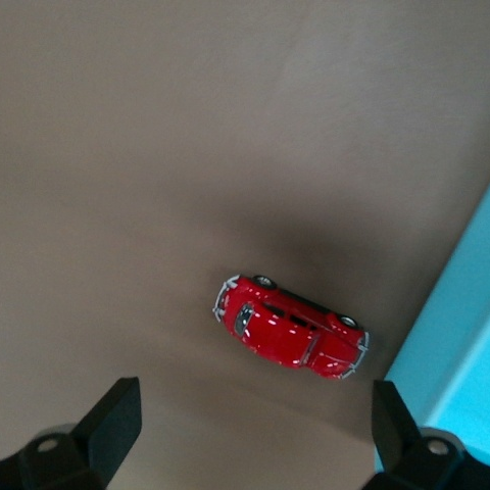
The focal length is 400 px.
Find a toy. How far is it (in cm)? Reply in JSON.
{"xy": [287, 329], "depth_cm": 26.5}
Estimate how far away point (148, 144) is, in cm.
27.8
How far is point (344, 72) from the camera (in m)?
0.253
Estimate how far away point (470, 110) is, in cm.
25.0
